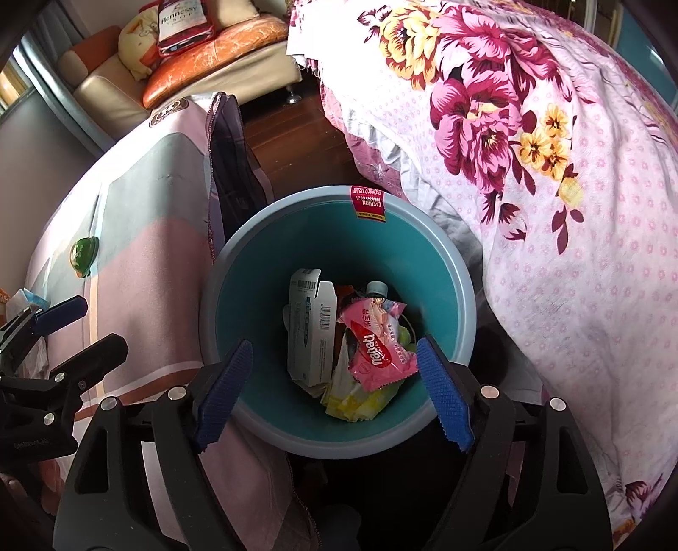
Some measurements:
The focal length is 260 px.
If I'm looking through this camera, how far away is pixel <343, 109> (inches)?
17.1 inches.
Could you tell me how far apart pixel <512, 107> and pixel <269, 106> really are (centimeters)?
120.4 centimeters.
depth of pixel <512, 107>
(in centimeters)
12.4 centimeters.
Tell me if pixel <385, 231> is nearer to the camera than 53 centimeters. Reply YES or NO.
YES.
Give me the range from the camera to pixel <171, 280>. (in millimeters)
177 millimeters.
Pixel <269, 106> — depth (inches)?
40.3 inches.
